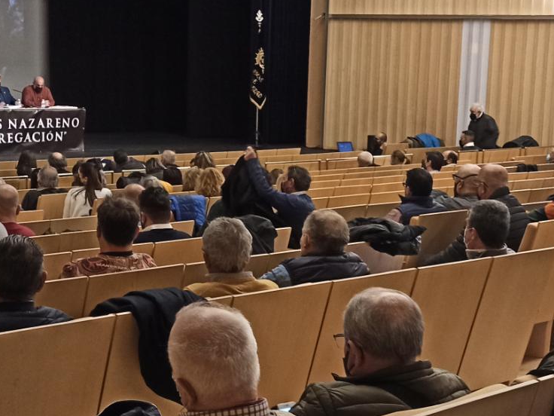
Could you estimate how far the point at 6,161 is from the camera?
10751 millimetres

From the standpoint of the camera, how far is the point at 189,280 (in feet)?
12.3

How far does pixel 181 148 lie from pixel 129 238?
34.2ft

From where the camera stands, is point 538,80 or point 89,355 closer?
point 89,355

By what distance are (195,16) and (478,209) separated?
12.9 m

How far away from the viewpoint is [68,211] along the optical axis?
6.03 meters

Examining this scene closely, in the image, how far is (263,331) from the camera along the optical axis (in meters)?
3.22

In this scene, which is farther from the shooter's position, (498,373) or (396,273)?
(498,373)

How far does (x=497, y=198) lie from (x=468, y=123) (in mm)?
9037

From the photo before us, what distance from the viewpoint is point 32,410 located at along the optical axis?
2.70 metres

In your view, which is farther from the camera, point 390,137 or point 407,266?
point 390,137

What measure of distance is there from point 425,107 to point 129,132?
5536mm

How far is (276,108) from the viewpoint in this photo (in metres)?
15.5

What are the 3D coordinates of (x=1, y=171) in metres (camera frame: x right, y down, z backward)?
(-2.58, -0.34, -9.05)

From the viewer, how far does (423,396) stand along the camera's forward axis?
2.27 meters

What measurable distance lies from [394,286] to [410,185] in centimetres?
200

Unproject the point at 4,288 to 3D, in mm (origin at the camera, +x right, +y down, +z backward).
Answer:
(-782, 231, -2767)

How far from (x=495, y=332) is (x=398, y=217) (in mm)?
1226

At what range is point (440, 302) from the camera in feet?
12.3

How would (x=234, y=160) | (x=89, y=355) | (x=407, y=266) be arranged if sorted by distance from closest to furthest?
1. (x=89, y=355)
2. (x=407, y=266)
3. (x=234, y=160)

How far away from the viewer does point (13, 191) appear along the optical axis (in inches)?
178

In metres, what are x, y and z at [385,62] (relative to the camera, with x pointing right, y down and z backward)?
(1.60, -2.16, -15.02)

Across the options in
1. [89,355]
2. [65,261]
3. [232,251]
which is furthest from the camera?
[65,261]
